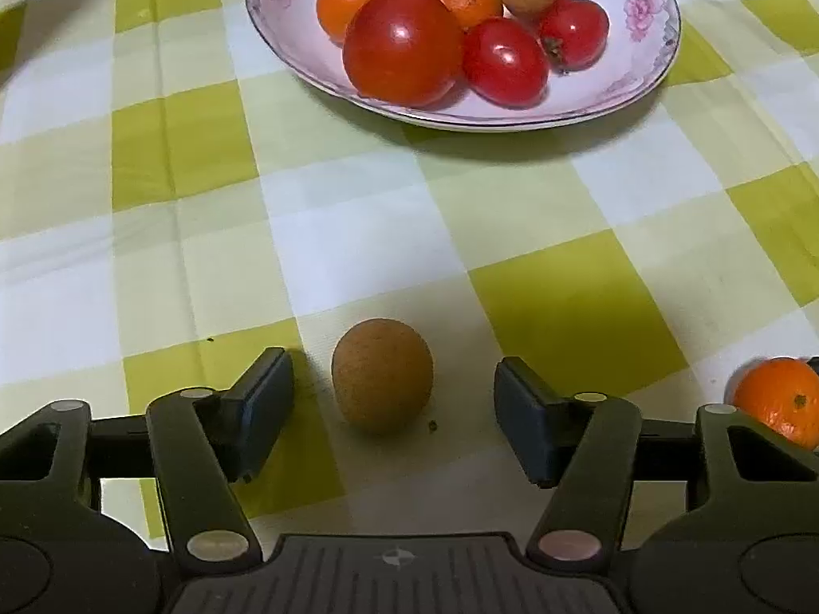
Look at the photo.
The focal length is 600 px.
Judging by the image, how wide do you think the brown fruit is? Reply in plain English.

The brown fruit: about 0.026 m.

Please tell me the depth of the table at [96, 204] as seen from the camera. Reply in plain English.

That's 0.192 m.

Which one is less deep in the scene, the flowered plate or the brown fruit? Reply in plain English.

The brown fruit, it seems.

